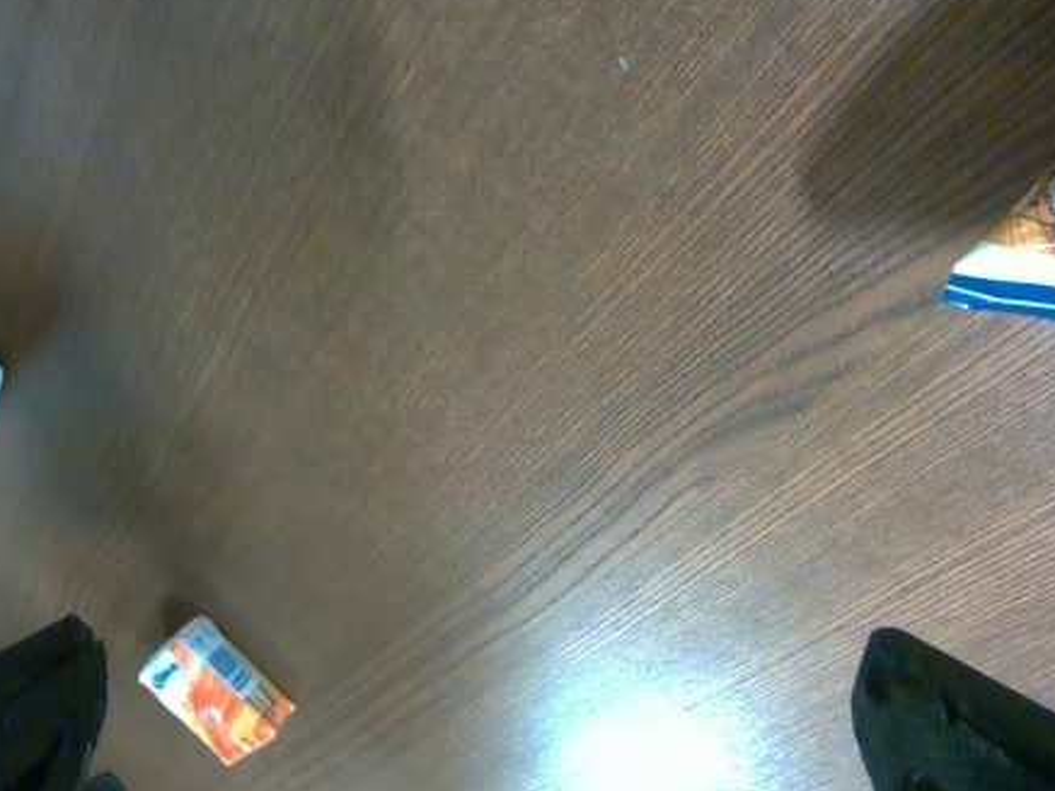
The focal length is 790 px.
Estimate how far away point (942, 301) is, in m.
0.23
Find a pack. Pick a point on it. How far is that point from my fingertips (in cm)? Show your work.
Where the fingertips would meet: pixel (475, 665), depth ≈ 9.5 cm
Pack: pixel (218, 688), depth ≈ 42.2 cm
Ahead = object depth − fingertip depth = 42.2 − 9.5 = 32.7 cm
Right of the fingertips ≈ -13.9 cm
Down from the fingertips ≈ 13.3 cm
Total distance = √(ahead² + right² + down²) = √(32.7² + (-13.9)² + 13.3²) = 37.9 cm
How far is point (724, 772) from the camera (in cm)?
33.3
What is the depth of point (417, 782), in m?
0.42
